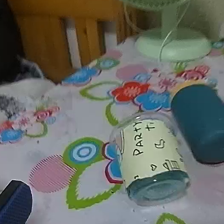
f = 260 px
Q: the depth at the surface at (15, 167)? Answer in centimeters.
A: 32.1 centimeters
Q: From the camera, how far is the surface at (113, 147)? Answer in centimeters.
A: 33.3 centimeters
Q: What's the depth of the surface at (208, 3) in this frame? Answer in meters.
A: 0.568 meters
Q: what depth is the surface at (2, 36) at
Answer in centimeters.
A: 88.2 centimeters
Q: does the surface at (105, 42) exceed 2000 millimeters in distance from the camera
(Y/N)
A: N
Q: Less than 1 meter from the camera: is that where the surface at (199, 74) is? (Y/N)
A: Y
